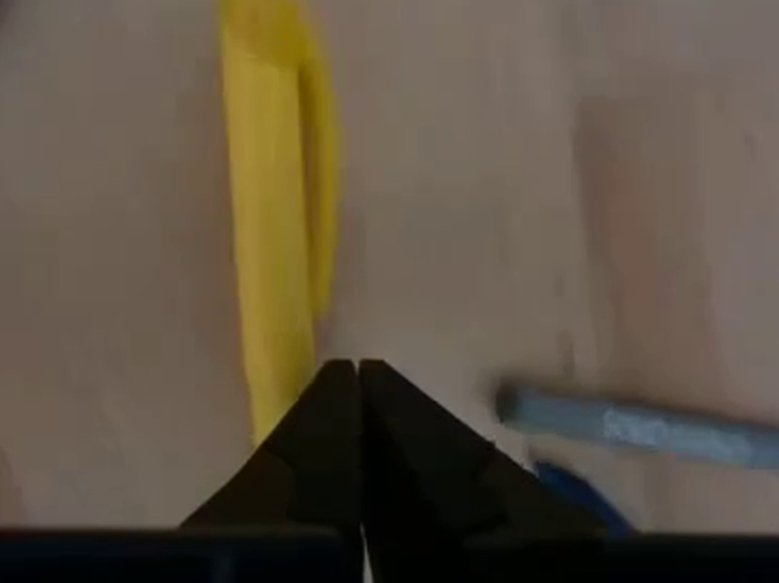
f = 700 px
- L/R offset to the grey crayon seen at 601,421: right: 44mm
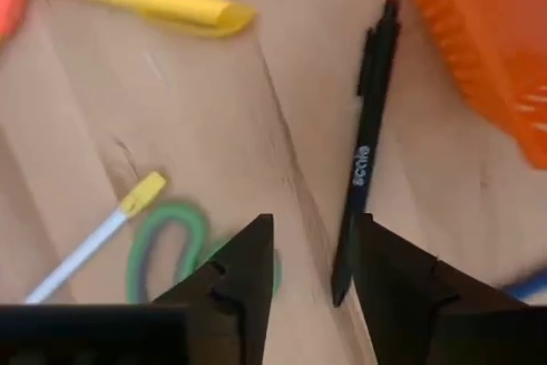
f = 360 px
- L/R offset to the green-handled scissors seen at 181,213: left: 60mm
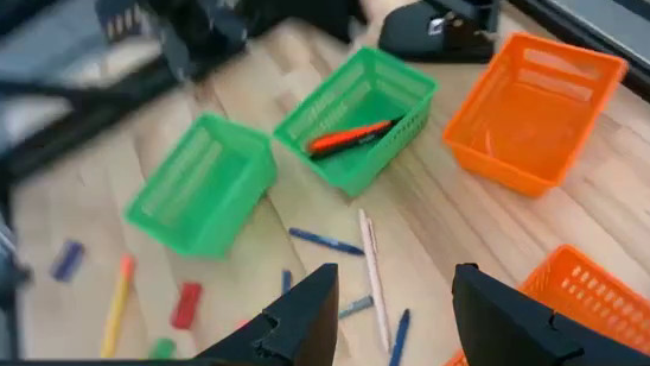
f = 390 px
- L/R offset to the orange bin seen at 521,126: right: 158mm
